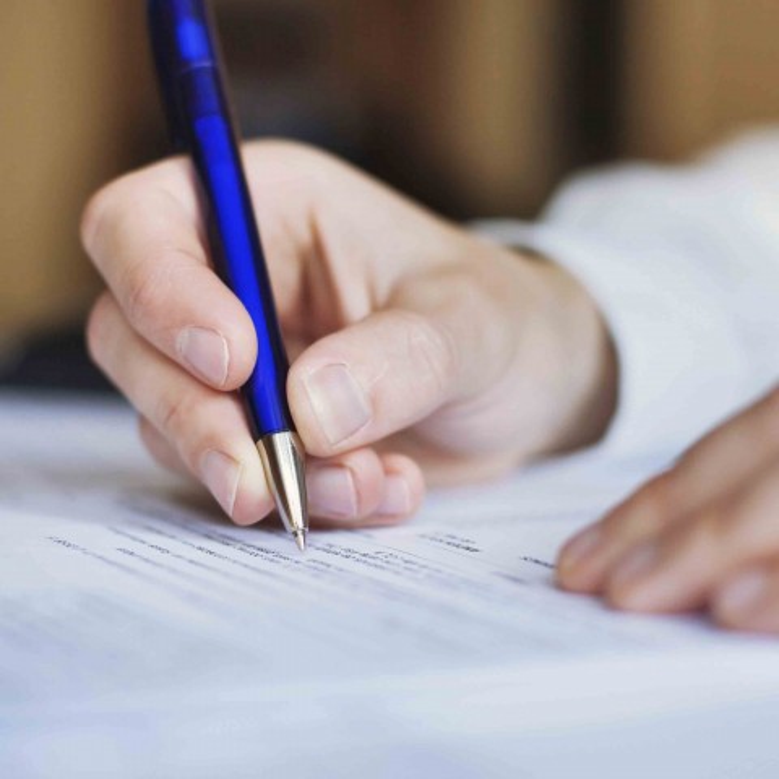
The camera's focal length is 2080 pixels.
<question>Range to the pen barrel near [244, 266]?
(a) 13 cm
(b) 23 cm
(c) 42 cm
(d) 76 cm</question>
<answer>(c) 42 cm</answer>
<question>Is it point [189, 193] or point [638, 528] that's closer to the camera?
(a) point [638, 528]
(b) point [189, 193]</question>
<answer>(a) point [638, 528]</answer>
<question>Camera-to-point [148, 193] range?
(a) 23 cm
(b) 45 cm</question>
<answer>(b) 45 cm</answer>
<question>Quick one: depth of point [228, 432]?
(a) 113 cm
(b) 41 cm
(c) 68 cm
(d) 25 cm</question>
<answer>(b) 41 cm</answer>
<question>Based on this photo, what's the distance between the pen barrel near [244, 266] and point [228, 432]?
(a) 1 cm
(b) 4 cm
(c) 2 cm
(d) 7 cm</question>
<answer>(b) 4 cm</answer>
<question>How far off is point [148, 193] from point [638, 528]?
(a) 21 cm
(b) 15 cm
(c) 30 cm
(d) 11 cm</question>
<answer>(b) 15 cm</answer>
